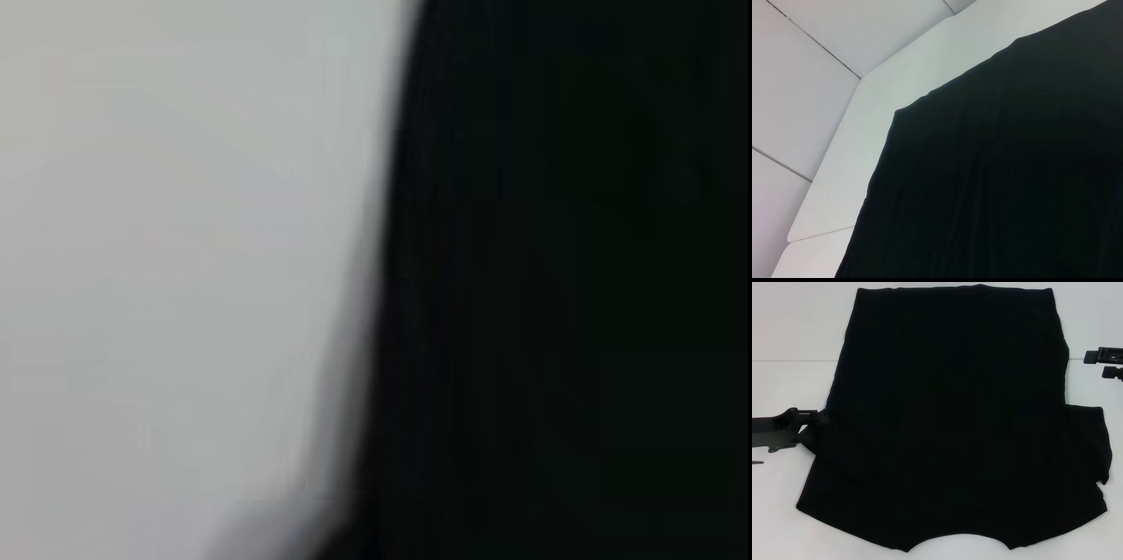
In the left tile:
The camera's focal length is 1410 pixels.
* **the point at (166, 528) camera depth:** 22.3 cm
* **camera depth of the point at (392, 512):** 26.3 cm
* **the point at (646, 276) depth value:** 38.1 cm
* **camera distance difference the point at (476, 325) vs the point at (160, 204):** 6.0 cm
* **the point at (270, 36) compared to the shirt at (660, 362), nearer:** the point at (270, 36)
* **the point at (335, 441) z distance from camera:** 26.4 cm
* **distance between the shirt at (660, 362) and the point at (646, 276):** 2.6 cm
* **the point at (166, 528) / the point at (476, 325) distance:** 10.8 cm
